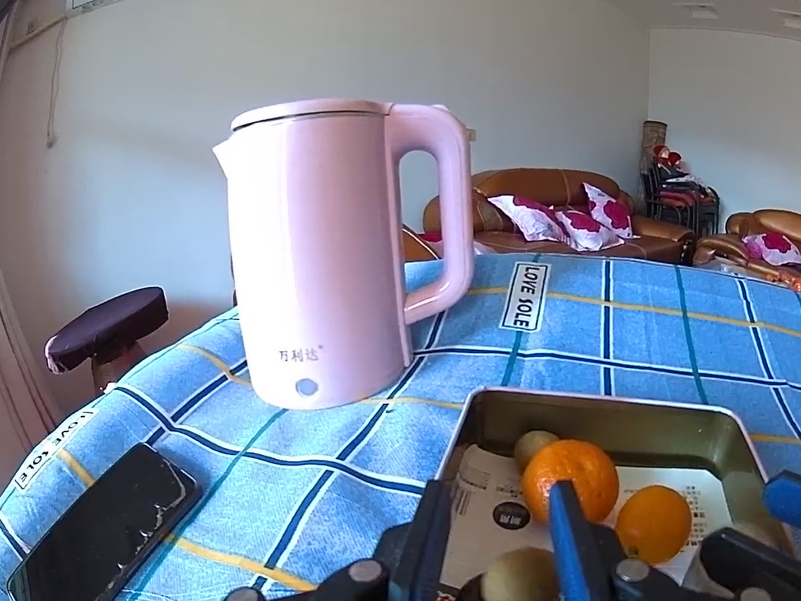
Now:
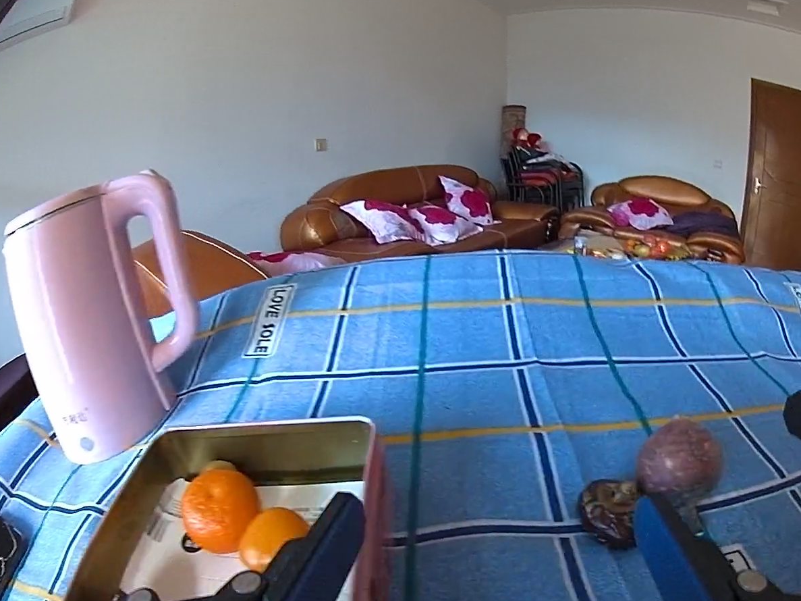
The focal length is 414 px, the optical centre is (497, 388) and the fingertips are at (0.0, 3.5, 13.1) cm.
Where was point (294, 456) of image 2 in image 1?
[615, 436]
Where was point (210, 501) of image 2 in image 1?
[583, 474]
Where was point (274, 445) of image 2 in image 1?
[596, 422]
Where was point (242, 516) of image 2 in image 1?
[613, 492]
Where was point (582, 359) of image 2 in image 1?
out of view
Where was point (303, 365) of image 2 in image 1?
[577, 348]
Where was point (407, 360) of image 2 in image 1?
[680, 361]
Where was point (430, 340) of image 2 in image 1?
[696, 346]
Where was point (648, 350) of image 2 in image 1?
out of view
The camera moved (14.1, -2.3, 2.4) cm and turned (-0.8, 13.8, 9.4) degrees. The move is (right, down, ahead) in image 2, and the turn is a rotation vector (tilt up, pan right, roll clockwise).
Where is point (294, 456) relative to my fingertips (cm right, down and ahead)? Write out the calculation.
Match in image 1: (615, 436)
Lens distortion: too large to triangulate
Estimated depth ≈ 21.4 cm
Right of the camera ≈ -11.6 cm
Down from the camera ≈ 3.9 cm
Offset = (right, down, depth) - fingertips = (-11.6, 3.9, 21.4) - (0.0, 3.5, 13.1) = (-11.6, 0.4, 8.3) cm
Would the fingertips close on that exact spot? no
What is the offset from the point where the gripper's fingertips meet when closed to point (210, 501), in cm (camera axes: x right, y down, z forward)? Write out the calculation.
Match in image 1: (583, 474)
Lens distortion: too large to triangulate
Estimated depth ≈ 16.2 cm
Right of the camera ≈ -14.1 cm
Down from the camera ≈ 5.6 cm
Offset = (right, down, depth) - fingertips = (-14.1, 5.6, 16.2) - (0.0, 3.5, 13.1) = (-14.1, 2.1, 3.1) cm
Would the fingertips close on that exact spot? no
